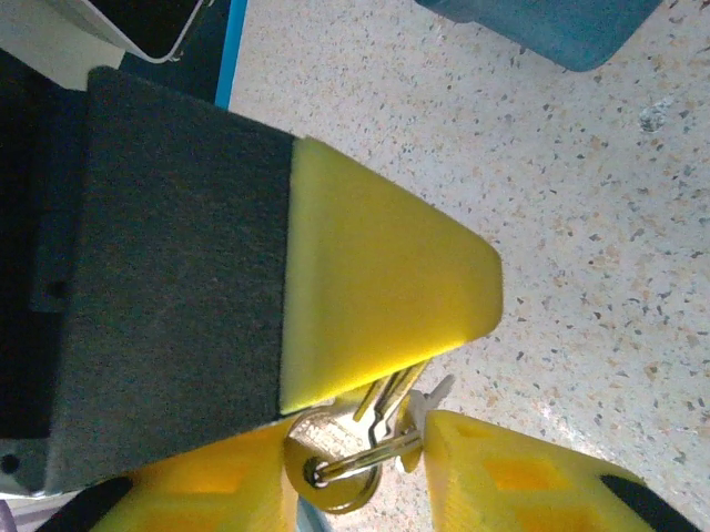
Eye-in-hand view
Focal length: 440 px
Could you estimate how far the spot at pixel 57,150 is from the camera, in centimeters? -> It's 6.7 centimeters away.
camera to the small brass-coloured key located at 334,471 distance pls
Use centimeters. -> Roughly 8.0 centimeters.
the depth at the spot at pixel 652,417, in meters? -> The camera is 0.133 meters from the spot at pixel 652,417.
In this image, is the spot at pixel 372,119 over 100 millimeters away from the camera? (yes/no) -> Yes.
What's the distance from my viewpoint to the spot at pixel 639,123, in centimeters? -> 13.9 centimeters or so.
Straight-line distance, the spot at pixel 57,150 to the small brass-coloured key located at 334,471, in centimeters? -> Straight line: 7.2 centimeters.
